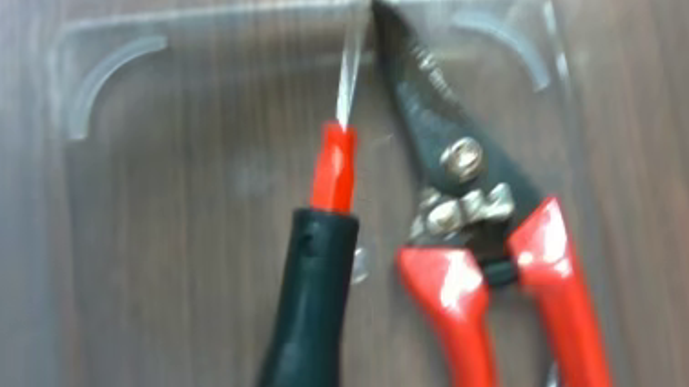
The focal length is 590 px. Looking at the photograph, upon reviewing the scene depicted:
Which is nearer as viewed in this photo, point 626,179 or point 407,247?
point 407,247

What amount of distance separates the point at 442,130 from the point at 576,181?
0.170 ft

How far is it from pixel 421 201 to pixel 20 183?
0.366ft

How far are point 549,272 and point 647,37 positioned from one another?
0.100 meters

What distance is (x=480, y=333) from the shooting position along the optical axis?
0.162 meters

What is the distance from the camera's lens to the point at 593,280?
0.183 m

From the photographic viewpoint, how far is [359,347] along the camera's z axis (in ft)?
0.573

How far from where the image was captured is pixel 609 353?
0.588 ft

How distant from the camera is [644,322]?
7.16 inches

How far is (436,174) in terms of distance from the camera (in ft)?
0.560

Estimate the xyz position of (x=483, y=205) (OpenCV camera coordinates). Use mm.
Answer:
(40, 3, 167)

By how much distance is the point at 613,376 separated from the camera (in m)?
0.178

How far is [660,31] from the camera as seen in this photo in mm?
200

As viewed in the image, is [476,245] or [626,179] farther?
[626,179]

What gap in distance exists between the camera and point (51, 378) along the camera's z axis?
0.168 m

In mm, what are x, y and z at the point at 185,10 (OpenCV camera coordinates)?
(-47, -55, 188)

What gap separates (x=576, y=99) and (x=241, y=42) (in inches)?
4.36

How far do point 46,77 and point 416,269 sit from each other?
119mm

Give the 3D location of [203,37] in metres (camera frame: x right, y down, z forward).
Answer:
(-0.042, -0.047, 0.186)
